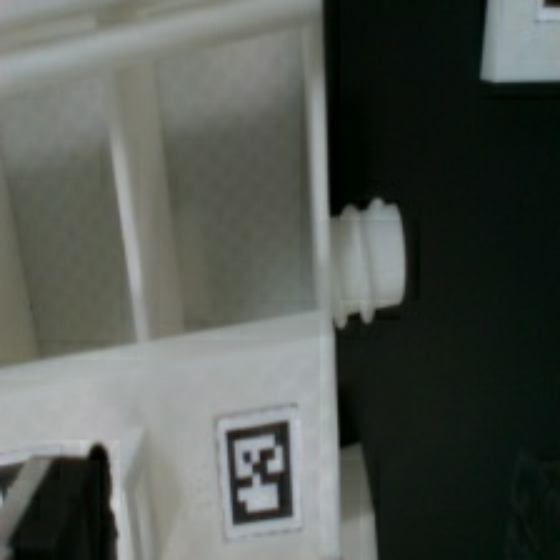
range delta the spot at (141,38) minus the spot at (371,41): -2.1 inches
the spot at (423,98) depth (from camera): 6.3 inches
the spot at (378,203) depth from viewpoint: 5.4 inches
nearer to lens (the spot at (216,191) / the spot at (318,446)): The spot at (318,446)
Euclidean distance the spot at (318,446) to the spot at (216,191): 2.9 inches
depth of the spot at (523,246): 6.7 inches
